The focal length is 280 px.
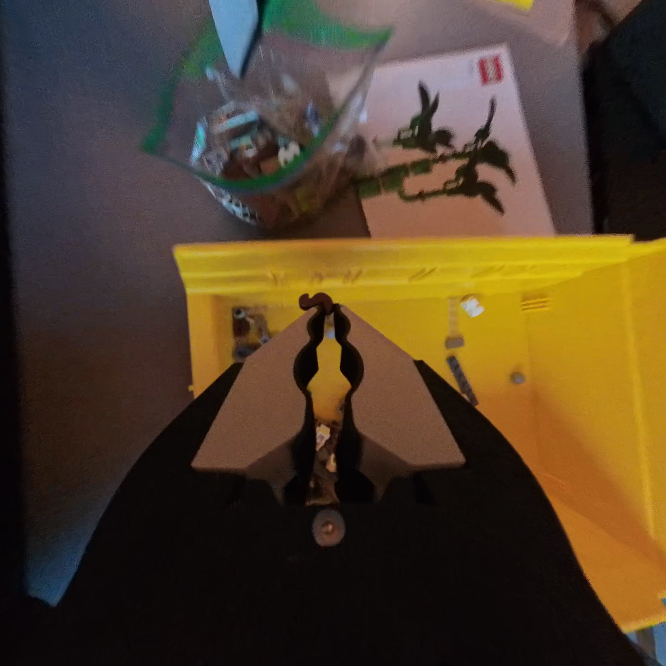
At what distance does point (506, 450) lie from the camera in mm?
67

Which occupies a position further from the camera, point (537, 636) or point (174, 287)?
point (174, 287)

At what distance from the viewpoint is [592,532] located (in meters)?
0.21

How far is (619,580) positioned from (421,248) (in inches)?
9.34

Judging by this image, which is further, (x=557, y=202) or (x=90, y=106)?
(x=557, y=202)

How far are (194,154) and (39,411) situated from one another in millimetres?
213

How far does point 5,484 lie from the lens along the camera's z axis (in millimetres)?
191

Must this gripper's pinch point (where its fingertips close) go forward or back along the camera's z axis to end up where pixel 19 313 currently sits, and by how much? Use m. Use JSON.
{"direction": "forward", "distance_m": 0.049}

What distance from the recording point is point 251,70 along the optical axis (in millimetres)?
143

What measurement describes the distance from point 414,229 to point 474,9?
21.9 centimetres

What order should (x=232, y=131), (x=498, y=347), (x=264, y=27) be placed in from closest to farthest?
(x=264, y=27), (x=232, y=131), (x=498, y=347)

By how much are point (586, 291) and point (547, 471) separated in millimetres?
160

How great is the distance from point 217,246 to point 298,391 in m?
0.08

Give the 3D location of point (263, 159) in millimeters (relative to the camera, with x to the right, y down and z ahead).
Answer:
(-50, -125, 201)

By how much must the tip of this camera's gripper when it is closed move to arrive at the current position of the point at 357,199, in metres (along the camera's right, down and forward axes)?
(0.023, -0.102, 0.089)

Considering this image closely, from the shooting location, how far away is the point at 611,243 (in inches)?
6.23

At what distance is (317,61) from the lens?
0.13m

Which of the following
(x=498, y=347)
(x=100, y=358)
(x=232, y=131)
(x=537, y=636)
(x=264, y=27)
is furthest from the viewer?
(x=498, y=347)

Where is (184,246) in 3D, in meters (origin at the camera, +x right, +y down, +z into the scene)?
(-0.066, -0.039, 0.125)

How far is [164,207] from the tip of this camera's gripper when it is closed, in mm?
169

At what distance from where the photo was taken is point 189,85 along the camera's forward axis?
0.15 meters

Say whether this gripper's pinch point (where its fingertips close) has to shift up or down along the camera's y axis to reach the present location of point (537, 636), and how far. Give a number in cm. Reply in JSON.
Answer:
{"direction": "down", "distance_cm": 5.5}

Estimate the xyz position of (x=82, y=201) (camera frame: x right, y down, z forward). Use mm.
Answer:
(-189, -99, 210)

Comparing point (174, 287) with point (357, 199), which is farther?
point (357, 199)

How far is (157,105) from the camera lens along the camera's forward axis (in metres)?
0.22

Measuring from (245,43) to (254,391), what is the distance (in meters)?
0.16

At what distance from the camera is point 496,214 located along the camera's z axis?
0.26 m
